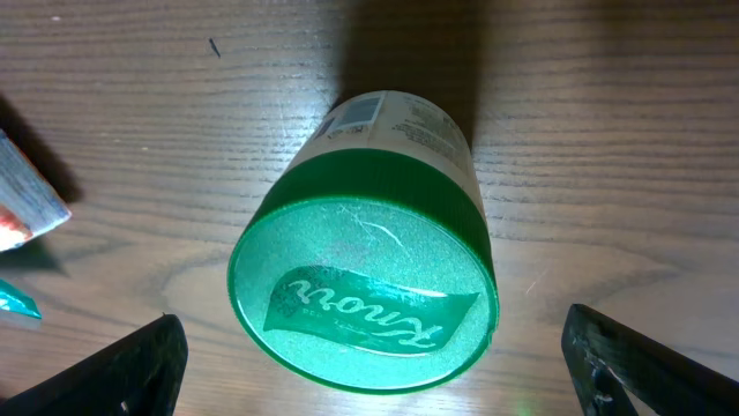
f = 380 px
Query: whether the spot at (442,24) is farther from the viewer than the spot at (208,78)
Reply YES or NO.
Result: NO.
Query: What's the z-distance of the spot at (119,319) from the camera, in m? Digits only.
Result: 0.246
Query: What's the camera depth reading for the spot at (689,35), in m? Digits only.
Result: 0.121
